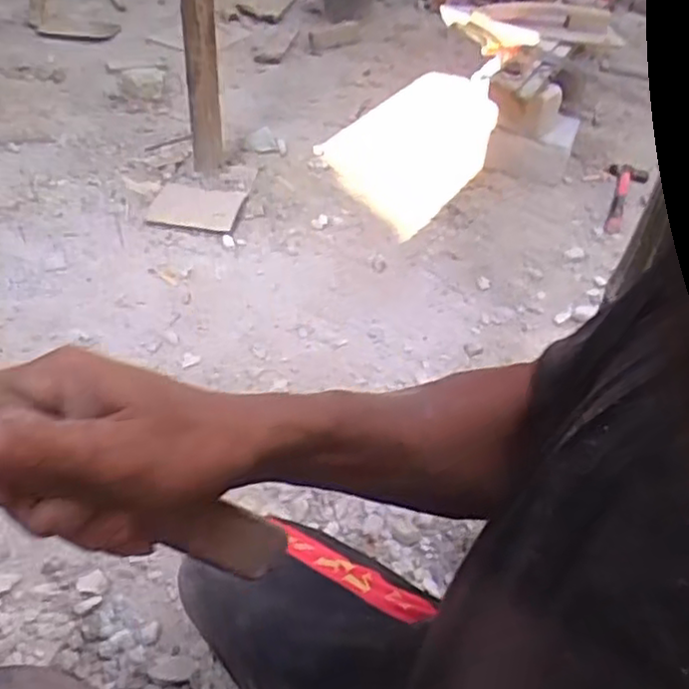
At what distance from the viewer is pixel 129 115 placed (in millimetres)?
1699

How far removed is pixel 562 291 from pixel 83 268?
90.4 centimetres

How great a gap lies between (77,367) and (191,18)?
1.185 m

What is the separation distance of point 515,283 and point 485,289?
0.065m

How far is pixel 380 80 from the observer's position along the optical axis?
1986 millimetres

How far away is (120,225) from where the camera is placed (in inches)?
56.41

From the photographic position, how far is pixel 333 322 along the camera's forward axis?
1.268 meters

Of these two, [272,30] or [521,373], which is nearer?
[521,373]

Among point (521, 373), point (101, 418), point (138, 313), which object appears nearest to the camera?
point (101, 418)

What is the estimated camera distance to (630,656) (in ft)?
0.631

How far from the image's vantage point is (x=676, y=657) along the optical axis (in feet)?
0.596

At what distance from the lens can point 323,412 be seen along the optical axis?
373mm

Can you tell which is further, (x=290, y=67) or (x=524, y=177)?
(x=290, y=67)

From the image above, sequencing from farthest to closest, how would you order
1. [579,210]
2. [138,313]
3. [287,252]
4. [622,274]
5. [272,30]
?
1. [272,30]
2. [579,210]
3. [287,252]
4. [138,313]
5. [622,274]

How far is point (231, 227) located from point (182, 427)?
1.198 meters

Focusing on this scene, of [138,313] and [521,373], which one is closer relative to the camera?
[521,373]

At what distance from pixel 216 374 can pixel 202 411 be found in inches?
33.10

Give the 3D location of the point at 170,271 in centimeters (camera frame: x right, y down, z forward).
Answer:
(-32.4, -13.7, 134.9)

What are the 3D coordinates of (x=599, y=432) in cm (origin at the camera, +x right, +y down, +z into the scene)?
(16.5, 5.7, 46.7)

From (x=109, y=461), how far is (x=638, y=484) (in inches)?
7.71

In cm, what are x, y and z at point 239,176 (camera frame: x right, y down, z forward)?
(-22.8, -36.4, 156.9)

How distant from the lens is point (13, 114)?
1687mm

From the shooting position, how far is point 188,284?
1321mm
